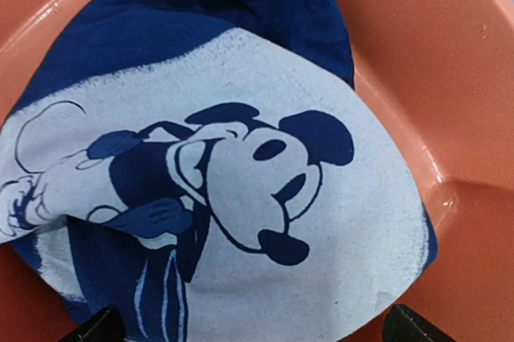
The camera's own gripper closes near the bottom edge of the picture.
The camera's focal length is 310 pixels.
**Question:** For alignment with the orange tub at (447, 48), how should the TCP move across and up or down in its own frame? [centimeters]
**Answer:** The alignment correction needed for the orange tub at (447, 48) in the end effector's frame is 10.0 cm to the right and 8.9 cm up.

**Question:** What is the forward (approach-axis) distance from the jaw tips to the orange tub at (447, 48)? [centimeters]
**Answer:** It's 8.0 cm.

